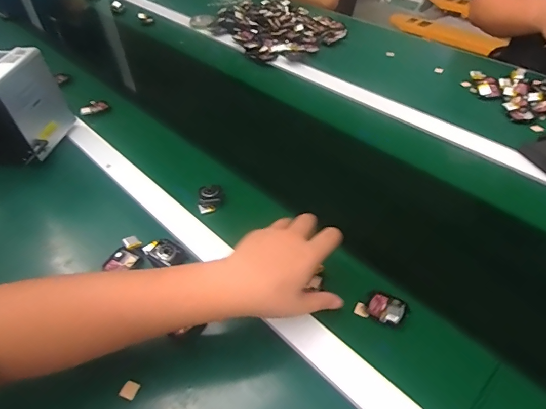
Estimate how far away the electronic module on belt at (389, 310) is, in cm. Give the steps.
Endpoints: (367, 301), (404, 316)
Real span ≈ 4.5 cm
Span in pixels = √((404 − 367)² + (316 − 301)²) = 40 px
Focal length ≈ 400 px
Distance from the camera = focal length × real span ÷ span in pixels = 400 × 4.5 ÷ 40 = 45.0 cm
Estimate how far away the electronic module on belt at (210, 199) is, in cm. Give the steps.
Endpoints: (210, 185), (210, 213)
Real span ≈ 4.1 cm
Span in pixels = 213 − 185 = 28 px
Distance from the camera = focal length × real span ÷ span in pixels = 400 × 4.1 ÷ 28 = 58.6 cm
